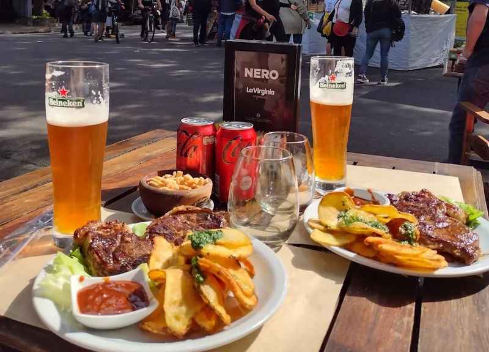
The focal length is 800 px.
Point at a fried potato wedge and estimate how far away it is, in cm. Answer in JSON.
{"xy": [406, 254], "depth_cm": 93.4}
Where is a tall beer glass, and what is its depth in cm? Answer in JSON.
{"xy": [77, 140], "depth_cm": 100.0}
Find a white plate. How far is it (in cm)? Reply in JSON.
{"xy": [150, 216], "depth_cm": 110.1}
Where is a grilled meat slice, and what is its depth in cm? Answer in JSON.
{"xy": [440, 224], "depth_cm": 102.1}
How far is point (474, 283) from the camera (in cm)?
96.8
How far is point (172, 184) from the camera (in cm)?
108.7
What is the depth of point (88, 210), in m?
1.034
